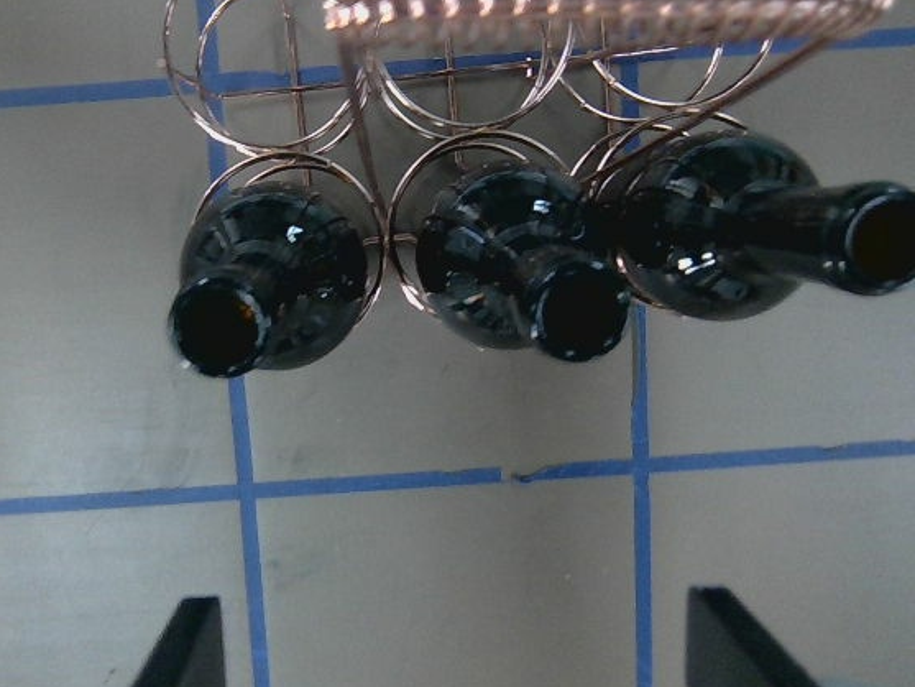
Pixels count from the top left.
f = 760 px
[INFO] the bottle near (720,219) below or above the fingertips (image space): Above
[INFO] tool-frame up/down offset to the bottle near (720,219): Up: 8.6 centimeters
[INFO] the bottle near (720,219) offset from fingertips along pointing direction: 10.9 centimeters
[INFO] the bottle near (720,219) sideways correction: Right: 10.0 centimeters
